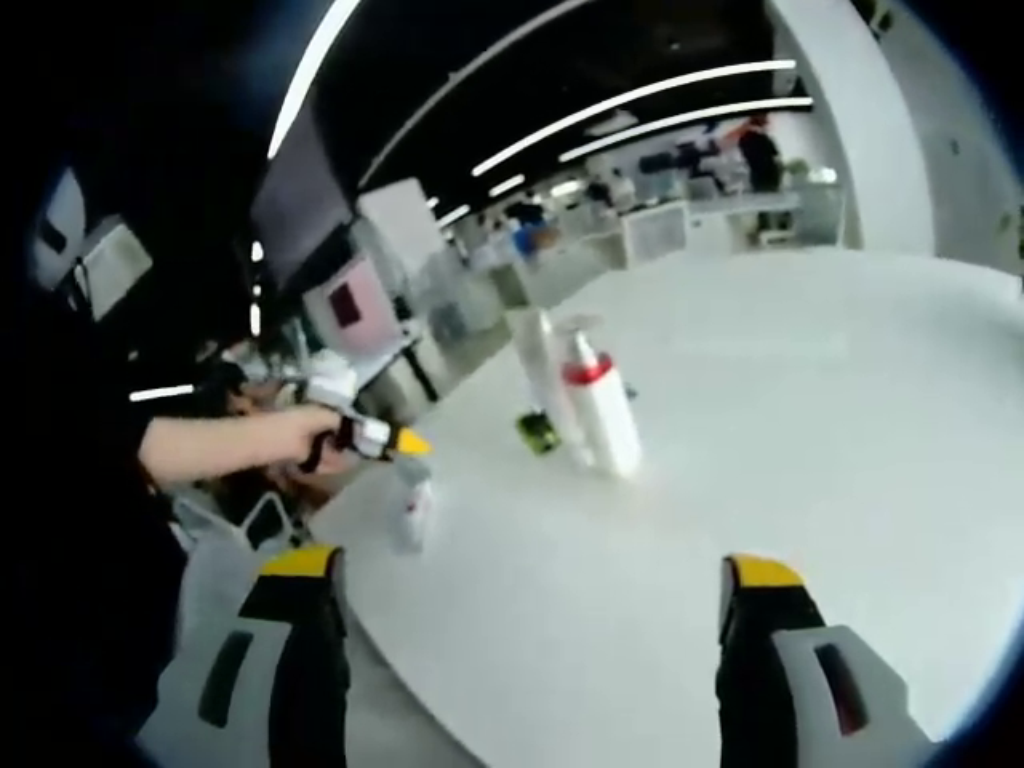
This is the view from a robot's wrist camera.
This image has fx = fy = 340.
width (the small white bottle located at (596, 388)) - 5.0 cm
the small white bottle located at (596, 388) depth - 28.4 cm
